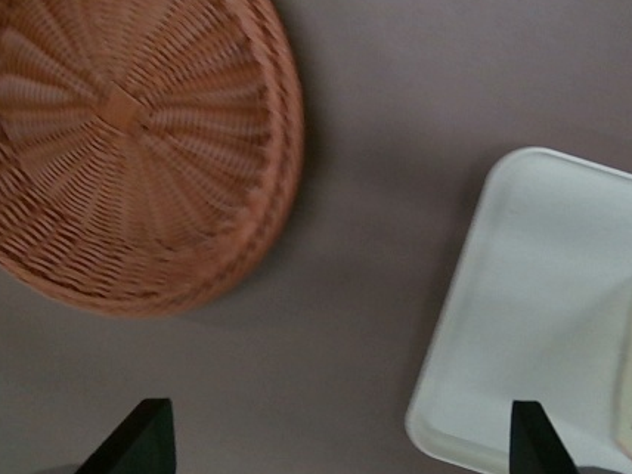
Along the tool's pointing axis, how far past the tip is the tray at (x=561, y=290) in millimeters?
257
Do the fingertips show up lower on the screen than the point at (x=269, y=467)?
no
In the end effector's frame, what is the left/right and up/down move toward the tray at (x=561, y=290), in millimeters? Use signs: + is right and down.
141, 40
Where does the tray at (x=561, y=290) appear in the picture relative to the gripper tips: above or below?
above
